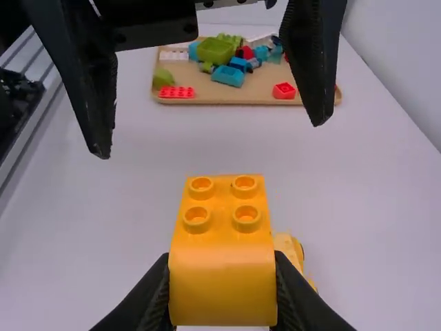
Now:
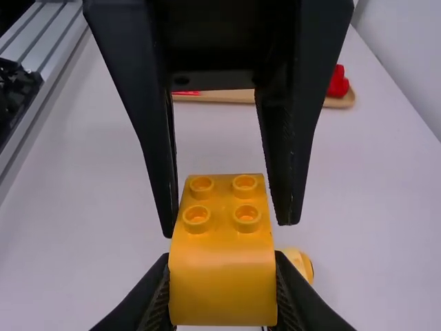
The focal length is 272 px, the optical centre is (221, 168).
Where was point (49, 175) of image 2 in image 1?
[52, 176]
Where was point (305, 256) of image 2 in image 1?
[296, 240]
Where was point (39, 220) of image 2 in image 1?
[43, 217]
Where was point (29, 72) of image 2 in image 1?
[32, 81]
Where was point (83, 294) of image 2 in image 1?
[85, 283]
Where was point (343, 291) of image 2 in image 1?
[334, 273]
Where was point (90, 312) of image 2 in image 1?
[93, 299]
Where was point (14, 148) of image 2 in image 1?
[19, 152]
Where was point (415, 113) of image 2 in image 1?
[400, 108]
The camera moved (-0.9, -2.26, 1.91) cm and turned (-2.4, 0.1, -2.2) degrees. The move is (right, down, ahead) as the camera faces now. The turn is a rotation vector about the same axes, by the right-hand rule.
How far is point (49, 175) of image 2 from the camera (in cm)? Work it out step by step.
Match in image 1: (52, 176)
Lens distortion: small
Corrected for the turn = (52, 176) rotated by (2.4, -0.1, 2.2) degrees = (51, 158)
Shift in y = 158 - 175 = -17 px
Pixels from centre = 158 - 168 = -10 px
Depth = (focal length * move down - pixels from centre * move ahead) / shift = (272 * (-2.26) - (-10) * 1.91) / (-17) = (-614.72 - (-19.1)) / (-17) = -595.62 / (-17) = 35.0 cm
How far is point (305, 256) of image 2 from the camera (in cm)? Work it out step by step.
Match in image 1: (296, 240)
Lens distortion: small
Corrected for the turn = (296, 240) rotated by (2.4, -0.1, 2.2) degrees = (292, 231)
Shift in y = 231 - 256 = -25 px
Pixels from centre = 231 - 168 = 63 px
Depth = (focal length * move down - pixels from centre * move ahead) / shift = (272 * (-2.26) - 63 * 1.91) / (-25) = (-614.72 - 120.33) / (-25) = -735.05 / (-25) = 29.4 cm
